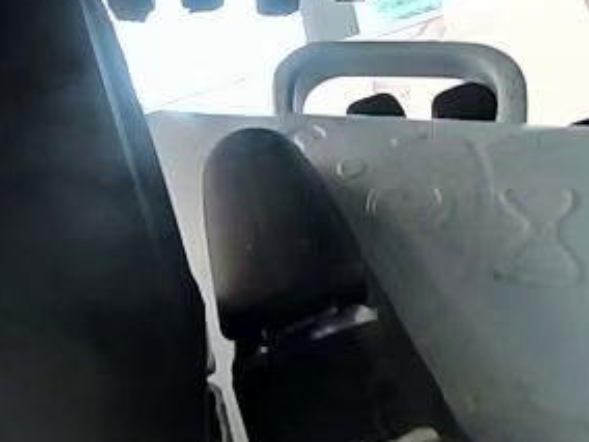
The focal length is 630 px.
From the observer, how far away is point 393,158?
0.104 m

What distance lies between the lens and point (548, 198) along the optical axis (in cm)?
9.5

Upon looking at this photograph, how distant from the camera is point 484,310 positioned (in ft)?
0.310

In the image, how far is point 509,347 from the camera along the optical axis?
0.093 metres

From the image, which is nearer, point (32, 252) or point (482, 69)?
point (32, 252)

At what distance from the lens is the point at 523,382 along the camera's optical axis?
9.2 cm

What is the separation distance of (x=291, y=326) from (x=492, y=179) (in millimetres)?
44

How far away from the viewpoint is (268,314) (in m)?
0.073

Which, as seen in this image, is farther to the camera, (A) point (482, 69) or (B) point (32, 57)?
(A) point (482, 69)

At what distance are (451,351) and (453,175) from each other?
0.086 feet

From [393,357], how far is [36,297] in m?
0.037

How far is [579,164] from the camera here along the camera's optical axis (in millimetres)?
96

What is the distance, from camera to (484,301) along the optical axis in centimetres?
9.5

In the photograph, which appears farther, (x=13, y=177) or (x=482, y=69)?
(x=482, y=69)

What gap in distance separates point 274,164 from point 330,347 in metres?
0.024

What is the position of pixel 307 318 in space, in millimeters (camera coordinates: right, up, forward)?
(1, -11, 72)

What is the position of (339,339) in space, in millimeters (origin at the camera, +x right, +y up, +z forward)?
(4, -13, 70)

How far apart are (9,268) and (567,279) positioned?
0.073 meters

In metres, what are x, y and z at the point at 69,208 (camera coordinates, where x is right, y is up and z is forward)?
(-0.020, 0.001, 0.055)

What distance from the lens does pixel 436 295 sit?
97 mm
